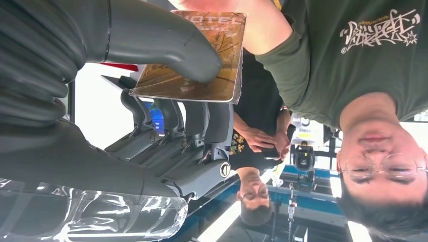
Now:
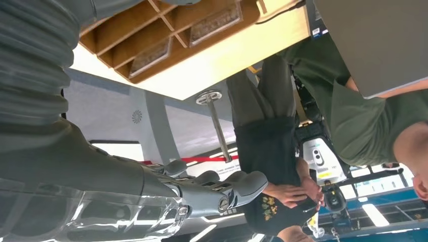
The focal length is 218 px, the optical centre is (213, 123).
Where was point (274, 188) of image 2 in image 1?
[247, 129]
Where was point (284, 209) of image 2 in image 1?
[248, 151]
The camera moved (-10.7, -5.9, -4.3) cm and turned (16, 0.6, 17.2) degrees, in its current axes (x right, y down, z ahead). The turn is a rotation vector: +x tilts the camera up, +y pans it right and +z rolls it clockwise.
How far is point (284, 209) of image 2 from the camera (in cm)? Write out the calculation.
Same point in image 1: (248, 151)
Lens distortion: small
Corrected for the turn = (248, 151) rotated by (-16, -0.6, -17.2) degrees = (265, 203)
Disparity in x = 265 − 284 = -19 px
Pixels from centre = 265 − 213 = 52 px
Depth = (focal length × move right − pixels from centre × move ahead) / disparity = (218 × (-10.7) − 52 × (-4.3)) / (-19) = (-2332.6 − (-223.6)) / (-19) = -2109 / (-19) = 111.0 cm
